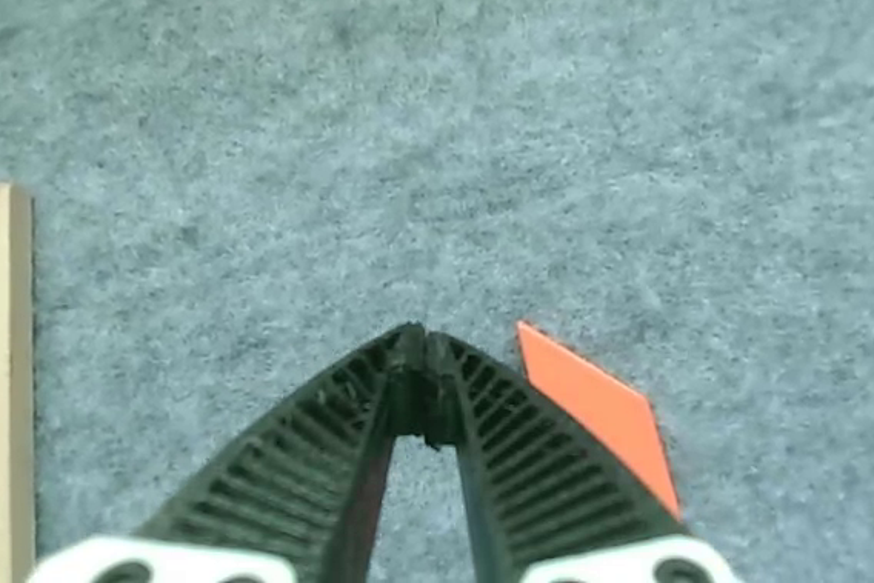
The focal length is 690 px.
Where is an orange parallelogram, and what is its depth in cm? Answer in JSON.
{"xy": [603, 405], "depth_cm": 15.8}
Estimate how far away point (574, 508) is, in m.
0.08
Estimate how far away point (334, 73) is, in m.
0.20
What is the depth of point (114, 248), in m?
0.18
